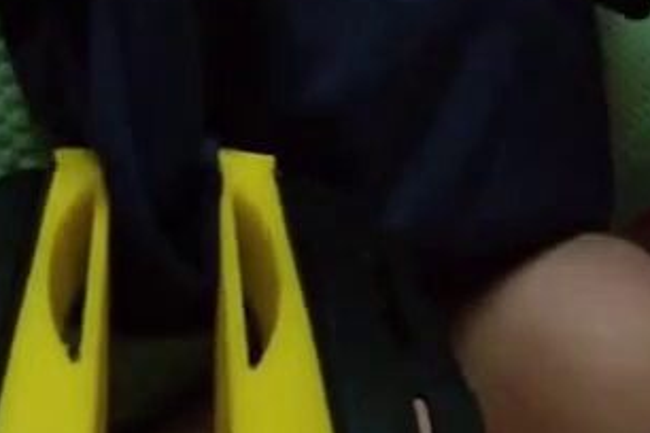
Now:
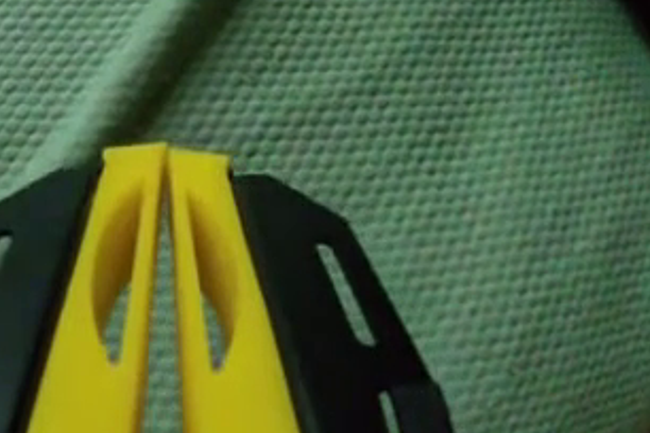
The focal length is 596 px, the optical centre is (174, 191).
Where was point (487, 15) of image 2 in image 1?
out of view
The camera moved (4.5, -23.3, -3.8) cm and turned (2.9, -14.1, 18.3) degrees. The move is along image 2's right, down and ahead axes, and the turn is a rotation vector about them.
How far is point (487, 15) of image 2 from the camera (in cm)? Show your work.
In image 1: out of view, so can't triangulate
Depth by eye ≈ 31.1 cm
